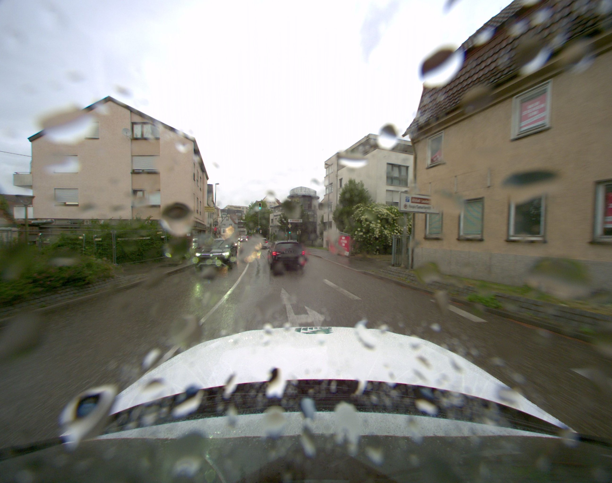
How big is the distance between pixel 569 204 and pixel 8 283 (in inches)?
529

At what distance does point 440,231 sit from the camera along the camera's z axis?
32.2 ft

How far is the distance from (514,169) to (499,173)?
1.36 ft

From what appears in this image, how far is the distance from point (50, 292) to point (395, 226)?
21035mm

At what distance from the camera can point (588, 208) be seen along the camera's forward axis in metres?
5.79

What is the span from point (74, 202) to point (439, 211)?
1053 inches

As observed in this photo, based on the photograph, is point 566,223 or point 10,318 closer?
point 10,318

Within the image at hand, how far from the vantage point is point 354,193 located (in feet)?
77.0

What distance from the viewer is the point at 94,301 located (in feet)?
21.1

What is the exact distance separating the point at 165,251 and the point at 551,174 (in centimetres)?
1900

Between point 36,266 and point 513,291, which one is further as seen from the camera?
point 36,266

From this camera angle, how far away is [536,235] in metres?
6.80

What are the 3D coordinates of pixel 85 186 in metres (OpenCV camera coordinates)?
(-18.47, -4.36, 18.84)

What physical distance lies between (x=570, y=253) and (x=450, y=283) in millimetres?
3303

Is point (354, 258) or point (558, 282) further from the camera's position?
point (354, 258)

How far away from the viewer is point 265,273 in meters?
10.7

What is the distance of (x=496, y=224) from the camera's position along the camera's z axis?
7744 mm

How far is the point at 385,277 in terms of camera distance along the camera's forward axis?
27.5ft

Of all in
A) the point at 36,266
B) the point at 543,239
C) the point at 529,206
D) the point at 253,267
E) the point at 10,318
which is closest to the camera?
the point at 10,318

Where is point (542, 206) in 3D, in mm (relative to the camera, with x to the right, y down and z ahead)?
(6713, -957, 6622)

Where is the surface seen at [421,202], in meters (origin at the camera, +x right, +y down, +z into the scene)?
(4.38, -1.46, 9.02)

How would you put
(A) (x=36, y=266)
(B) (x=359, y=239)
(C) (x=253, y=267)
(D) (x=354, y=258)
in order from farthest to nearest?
(B) (x=359, y=239), (D) (x=354, y=258), (C) (x=253, y=267), (A) (x=36, y=266)

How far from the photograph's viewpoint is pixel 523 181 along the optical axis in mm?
7021
